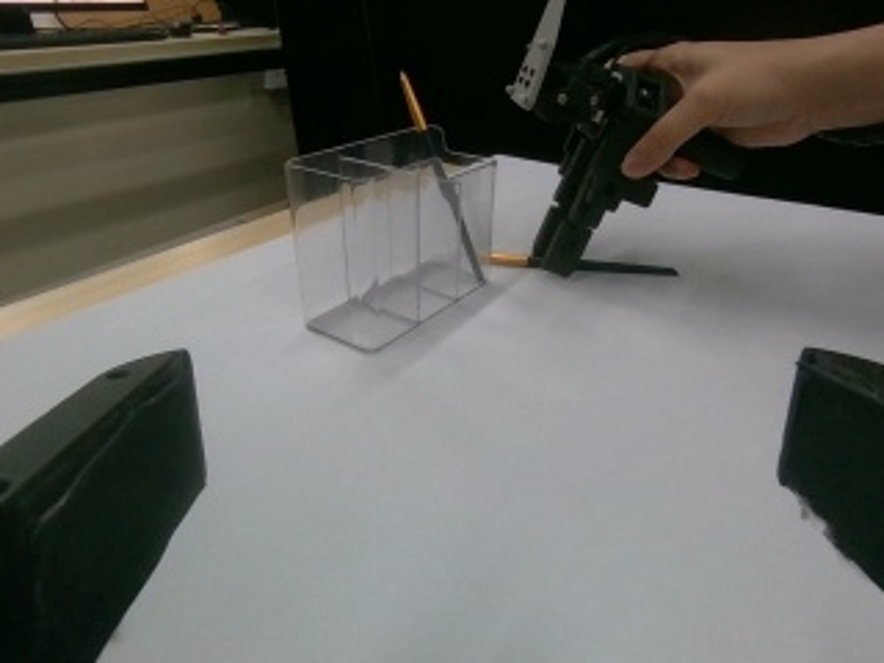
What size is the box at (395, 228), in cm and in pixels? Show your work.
Real span ≈ 12.7 cm
Edges: (385, 136), (408, 331)
Span in pixels = √((408 - 385)² + (331 - 136)²) = 196 px
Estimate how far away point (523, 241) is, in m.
0.489
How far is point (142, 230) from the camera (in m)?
1.583
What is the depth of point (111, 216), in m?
1.502
